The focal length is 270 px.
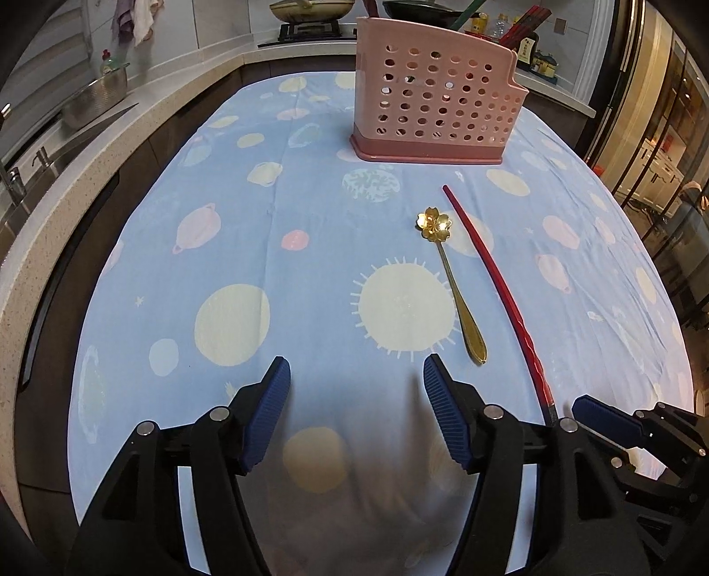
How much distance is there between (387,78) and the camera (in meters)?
0.186

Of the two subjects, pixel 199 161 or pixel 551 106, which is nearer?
pixel 199 161

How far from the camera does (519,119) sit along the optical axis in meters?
0.405

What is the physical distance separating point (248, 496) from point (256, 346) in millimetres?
86

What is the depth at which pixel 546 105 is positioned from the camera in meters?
0.655

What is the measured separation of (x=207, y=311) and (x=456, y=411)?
0.497ft

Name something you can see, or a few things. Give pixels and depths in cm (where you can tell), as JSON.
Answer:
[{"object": "holder", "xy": [432, 102], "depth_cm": 20.2}, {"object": "sink", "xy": [40, 173]}, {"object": "table cloth", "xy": [265, 231], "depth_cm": 19.3}, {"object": "spoon", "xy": [451, 278], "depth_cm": 17.8}]

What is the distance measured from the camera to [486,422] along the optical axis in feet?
0.225

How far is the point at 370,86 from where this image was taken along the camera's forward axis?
19.1 centimetres

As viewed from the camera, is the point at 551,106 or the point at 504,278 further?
the point at 551,106

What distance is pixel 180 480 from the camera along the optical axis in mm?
98

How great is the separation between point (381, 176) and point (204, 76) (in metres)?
0.522

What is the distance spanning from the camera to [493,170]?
264 millimetres

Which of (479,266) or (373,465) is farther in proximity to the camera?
(479,266)

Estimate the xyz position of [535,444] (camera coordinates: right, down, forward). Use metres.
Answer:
(0.053, 0.046, 0.058)

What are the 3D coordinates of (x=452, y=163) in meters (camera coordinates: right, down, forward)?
(0.105, -0.135, 0.262)

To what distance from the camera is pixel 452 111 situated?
0.212m

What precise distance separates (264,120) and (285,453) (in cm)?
37.5
